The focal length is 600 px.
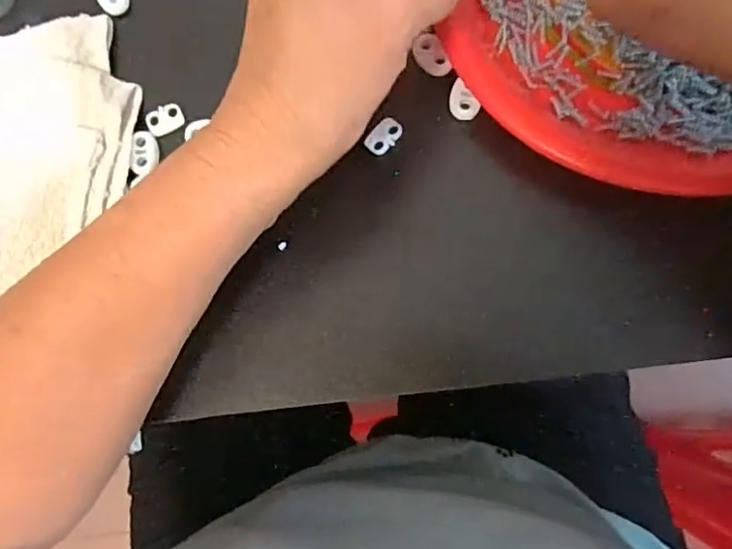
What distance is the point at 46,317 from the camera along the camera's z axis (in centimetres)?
21.5

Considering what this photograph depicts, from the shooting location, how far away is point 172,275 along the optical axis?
222 mm

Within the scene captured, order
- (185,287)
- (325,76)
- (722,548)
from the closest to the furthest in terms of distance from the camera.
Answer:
(325,76) < (185,287) < (722,548)

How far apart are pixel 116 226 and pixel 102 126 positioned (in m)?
0.102

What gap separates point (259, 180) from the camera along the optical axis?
0.216 metres

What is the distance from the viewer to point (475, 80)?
0.907ft

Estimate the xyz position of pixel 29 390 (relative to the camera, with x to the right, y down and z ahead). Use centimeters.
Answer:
(-11.9, 4.1, 20.9)

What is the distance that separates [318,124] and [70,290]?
108 millimetres

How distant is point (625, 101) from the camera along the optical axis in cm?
28.3

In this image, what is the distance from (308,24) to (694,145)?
178 millimetres

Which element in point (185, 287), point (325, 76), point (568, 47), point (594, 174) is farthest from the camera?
point (568, 47)

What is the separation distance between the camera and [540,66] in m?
0.290

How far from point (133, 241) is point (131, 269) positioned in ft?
0.034

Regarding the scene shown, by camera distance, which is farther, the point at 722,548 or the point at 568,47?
the point at 722,548

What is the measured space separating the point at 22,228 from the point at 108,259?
0.103 m

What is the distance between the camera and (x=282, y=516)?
0.337 metres

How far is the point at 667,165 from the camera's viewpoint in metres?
0.264

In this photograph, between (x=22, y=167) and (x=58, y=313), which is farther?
(x=22, y=167)

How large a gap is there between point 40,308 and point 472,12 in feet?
0.752

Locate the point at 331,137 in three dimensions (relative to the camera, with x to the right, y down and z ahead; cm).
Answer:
(-1.3, -5.0, 22.2)

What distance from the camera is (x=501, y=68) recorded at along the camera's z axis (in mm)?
286

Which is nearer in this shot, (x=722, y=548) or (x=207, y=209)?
(x=207, y=209)

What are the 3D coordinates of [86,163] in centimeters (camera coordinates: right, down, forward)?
(-13.6, -5.4, 29.3)
